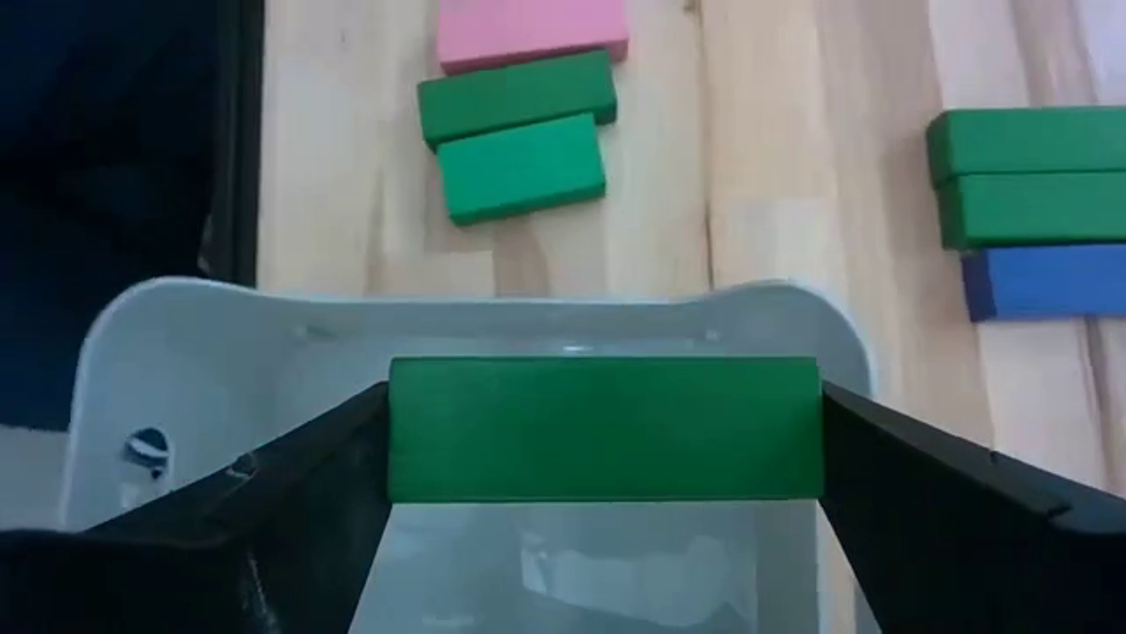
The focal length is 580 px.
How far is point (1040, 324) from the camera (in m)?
0.205
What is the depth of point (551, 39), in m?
0.221
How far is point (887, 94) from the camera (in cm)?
22.1
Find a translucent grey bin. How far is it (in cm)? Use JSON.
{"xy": [217, 361], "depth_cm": 16.7}
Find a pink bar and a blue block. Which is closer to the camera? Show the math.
Pink bar: pixel (495, 32), depth ≈ 22.3 cm
Blue block: pixel (1030, 282), depth ≈ 19.3 cm
Depths: 19.3 < 22.3
Closer to the camera: blue block
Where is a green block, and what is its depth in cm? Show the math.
Pixel: (560, 428)
Opposite edges: (391, 429), (820, 429)
Apparent size = 820 - 391 = 429 px
True size ≈ 7.2 cm
Distance from the camera = focal length × true size / apparent size = 580 × 7.2 / 429 = 9.7 cm
